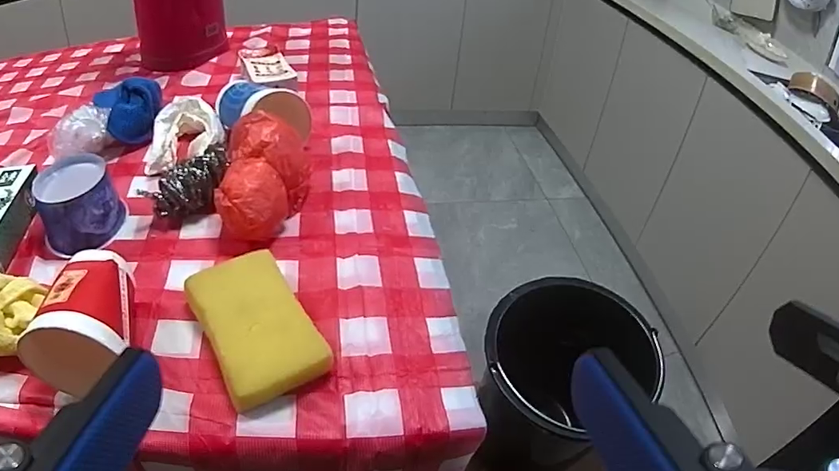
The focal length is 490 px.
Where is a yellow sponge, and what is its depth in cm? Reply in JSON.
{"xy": [256, 331], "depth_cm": 28.2}
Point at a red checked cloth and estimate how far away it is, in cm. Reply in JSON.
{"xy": [376, 227], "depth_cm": 39.0}
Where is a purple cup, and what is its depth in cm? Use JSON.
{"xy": [78, 205], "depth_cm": 33.3}
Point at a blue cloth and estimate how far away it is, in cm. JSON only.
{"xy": [129, 108], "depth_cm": 45.9}
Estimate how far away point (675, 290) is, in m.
1.29
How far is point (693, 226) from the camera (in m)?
1.20
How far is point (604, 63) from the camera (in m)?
1.58
